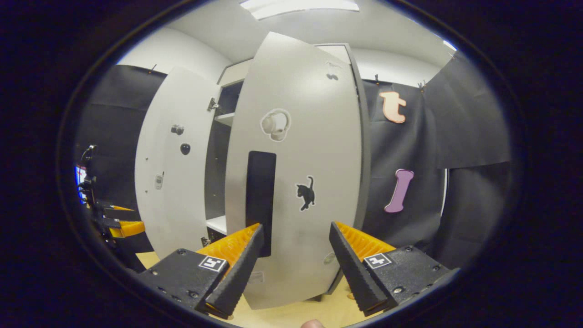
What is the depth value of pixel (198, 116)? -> 39.1 cm
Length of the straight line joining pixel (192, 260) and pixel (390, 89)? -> 124.0 cm
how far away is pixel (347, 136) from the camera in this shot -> 27.2 cm
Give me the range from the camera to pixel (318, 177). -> 24.5 cm
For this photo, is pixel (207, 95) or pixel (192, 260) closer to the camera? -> Pixel (192, 260)
